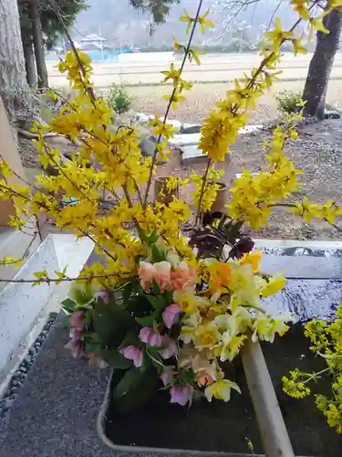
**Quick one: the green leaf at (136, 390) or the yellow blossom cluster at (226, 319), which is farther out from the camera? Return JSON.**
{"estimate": "green leaf"}

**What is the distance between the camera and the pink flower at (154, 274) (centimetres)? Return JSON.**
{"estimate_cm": 153}

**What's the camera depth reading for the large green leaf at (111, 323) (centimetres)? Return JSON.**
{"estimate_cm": 164}

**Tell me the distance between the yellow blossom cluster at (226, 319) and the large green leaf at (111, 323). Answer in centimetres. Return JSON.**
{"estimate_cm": 32}

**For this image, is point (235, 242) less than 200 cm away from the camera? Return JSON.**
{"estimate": true}

